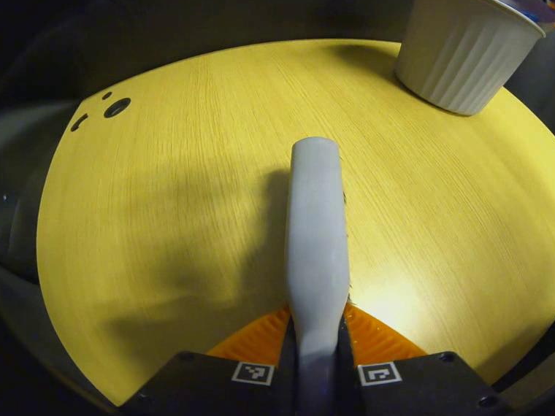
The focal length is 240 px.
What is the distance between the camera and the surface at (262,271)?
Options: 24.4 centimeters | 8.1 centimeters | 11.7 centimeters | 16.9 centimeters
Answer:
16.9 centimeters
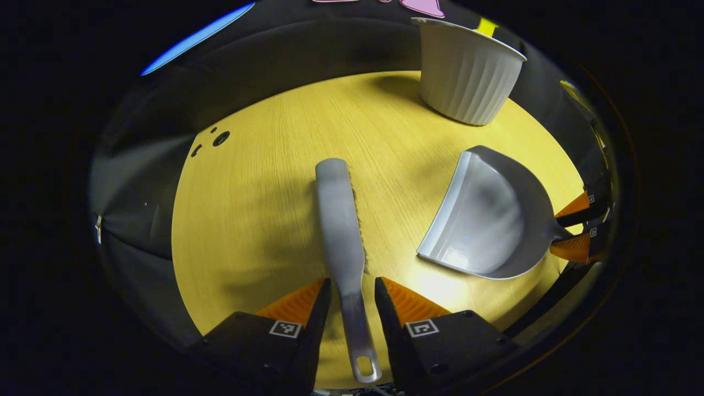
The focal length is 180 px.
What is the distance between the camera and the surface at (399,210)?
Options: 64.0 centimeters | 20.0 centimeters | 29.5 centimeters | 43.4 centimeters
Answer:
20.0 centimeters
